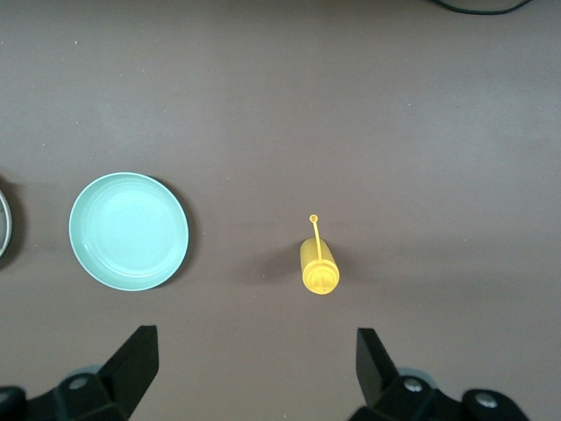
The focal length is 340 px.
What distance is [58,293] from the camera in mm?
598

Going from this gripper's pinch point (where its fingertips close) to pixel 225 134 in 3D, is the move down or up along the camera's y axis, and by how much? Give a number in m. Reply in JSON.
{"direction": "up", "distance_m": 0.186}

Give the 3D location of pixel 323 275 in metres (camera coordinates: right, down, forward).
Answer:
(0.052, 0.080, 0.428)

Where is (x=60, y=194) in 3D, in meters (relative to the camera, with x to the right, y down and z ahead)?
(-0.381, -0.030, 0.575)

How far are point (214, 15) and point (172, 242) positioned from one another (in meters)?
0.372

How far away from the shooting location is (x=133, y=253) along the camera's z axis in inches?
22.79

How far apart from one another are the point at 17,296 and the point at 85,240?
0.177m

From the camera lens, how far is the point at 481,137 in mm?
546

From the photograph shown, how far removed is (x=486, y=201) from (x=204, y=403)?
24.03 inches

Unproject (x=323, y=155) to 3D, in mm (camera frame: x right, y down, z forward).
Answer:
(66, -92, 555)

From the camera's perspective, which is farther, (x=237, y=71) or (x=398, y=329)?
(x=398, y=329)

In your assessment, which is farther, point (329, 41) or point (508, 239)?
point (508, 239)

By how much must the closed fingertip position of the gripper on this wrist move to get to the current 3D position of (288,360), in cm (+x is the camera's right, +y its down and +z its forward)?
(2.2, 20.7, 44.1)

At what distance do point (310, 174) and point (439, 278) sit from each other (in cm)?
28.4

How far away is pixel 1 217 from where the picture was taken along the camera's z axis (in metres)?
0.572

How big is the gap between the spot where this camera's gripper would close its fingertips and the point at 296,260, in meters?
0.418

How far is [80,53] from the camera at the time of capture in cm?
54.3

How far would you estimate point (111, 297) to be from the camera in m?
0.597

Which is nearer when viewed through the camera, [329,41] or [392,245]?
[329,41]

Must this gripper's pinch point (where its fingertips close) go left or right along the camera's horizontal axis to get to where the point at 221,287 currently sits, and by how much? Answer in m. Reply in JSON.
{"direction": "left", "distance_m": 0.096}

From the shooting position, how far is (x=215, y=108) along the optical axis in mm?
549

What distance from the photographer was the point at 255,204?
0.568m

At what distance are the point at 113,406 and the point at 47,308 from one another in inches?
25.44

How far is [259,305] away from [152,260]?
0.199 meters

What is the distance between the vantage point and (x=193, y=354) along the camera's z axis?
1.992ft
